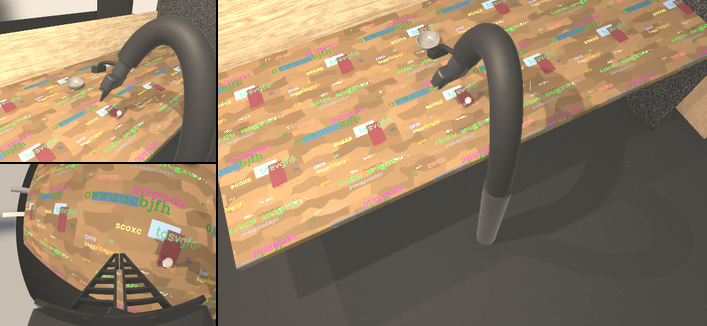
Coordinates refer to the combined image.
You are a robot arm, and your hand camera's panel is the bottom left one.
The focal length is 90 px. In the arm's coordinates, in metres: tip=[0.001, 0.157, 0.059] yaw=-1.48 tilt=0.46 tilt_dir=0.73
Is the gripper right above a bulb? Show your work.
Bulb: pixel (165, 262)
Going straight down, the gripper lands at: (132, 241)
Offset right in the image ≈ 0.078 m
Offset up in the image ≈ -0.040 m
Image right, in the arm's axes = (cos(yaw), sin(yaw)) = (cos(-1.48), sin(-1.48)) = (0.091, -0.996)
Image up, in the arm's axes = (-sin(yaw), cos(yaw)) = (0.996, 0.091)
Move = offset right * image right + offset up * image up = 0.078 * (0.091, -0.996) + (-0.040) * (0.996, 0.091) = (-0.033, -0.081) m
New position = tip + move = (0.001, 0.157) + (-0.033, -0.081) = (-0.032, 0.076) m
Distance to move = sqrt((-0.033)^2 + (-0.081)^2) = 0.087 m
Lined up (within 0.02 m)? 0.087 >= 0.02, so no
